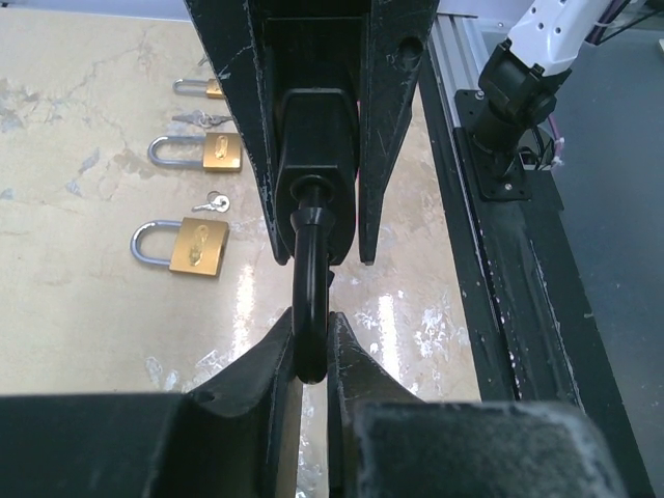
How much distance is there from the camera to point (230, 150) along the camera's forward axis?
50.7 centimetres

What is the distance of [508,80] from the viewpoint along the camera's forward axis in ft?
1.49

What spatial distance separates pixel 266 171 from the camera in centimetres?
14.7

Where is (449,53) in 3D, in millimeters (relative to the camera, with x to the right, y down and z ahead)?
(183, -328, 661)

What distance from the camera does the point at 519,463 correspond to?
0.101ft

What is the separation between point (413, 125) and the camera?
58.2cm

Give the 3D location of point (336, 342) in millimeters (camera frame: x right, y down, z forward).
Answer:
(-1, 24, 107)

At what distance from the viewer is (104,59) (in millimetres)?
575

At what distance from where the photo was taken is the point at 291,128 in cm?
12.6

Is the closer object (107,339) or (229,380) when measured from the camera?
(229,380)

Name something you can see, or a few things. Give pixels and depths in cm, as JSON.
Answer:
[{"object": "black padlock", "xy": [320, 135], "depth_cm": 12.3}]

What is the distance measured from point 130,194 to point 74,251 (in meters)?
0.09

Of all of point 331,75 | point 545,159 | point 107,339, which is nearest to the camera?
point 331,75

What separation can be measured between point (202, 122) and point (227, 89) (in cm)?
45.0

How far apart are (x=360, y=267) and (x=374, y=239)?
1.010ft

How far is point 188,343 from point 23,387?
0.490 feet

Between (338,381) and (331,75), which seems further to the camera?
(331,75)

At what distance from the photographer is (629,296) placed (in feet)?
1.57
